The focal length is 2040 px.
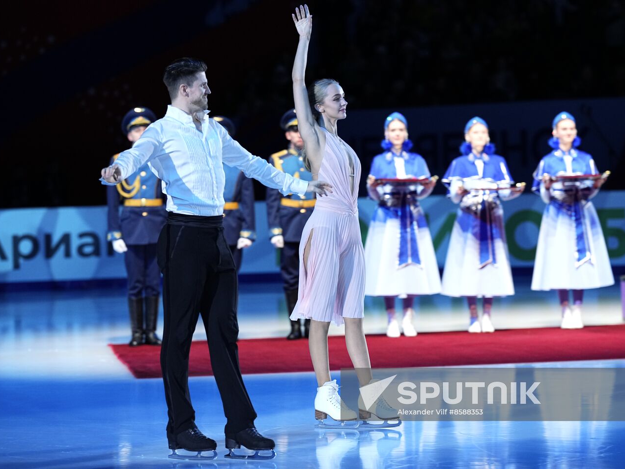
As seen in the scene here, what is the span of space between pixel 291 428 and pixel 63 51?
943 inches

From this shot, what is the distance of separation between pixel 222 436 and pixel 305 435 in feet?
1.38

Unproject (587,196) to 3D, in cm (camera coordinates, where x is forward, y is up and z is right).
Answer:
(1793, 34, 243)

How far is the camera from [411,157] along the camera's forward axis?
1751 centimetres

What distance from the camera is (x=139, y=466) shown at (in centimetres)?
909

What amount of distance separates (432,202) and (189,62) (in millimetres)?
17517

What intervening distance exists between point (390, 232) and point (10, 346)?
11.1 ft

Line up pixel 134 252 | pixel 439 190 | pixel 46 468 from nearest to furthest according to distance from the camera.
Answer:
pixel 46 468
pixel 134 252
pixel 439 190

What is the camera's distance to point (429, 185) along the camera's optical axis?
17.3 m

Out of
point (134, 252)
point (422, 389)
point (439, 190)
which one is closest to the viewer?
point (422, 389)

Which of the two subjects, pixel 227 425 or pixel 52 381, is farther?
pixel 52 381

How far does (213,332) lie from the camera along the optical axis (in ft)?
30.8

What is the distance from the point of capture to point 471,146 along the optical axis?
17904 mm

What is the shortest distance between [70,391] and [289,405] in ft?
6.34

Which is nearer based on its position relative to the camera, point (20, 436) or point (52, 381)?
point (20, 436)

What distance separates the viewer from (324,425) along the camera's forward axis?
10609mm

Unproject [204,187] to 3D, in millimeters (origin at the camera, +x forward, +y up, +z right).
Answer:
(9329, 217, -496)

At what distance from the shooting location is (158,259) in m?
9.31

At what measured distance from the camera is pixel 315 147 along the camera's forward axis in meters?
10.5

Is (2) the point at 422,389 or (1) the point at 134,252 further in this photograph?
(1) the point at 134,252

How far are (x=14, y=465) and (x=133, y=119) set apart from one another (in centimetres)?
772

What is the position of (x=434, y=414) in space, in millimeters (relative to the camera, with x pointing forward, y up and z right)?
(11225, -990, 670)

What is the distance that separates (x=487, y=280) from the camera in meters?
17.7
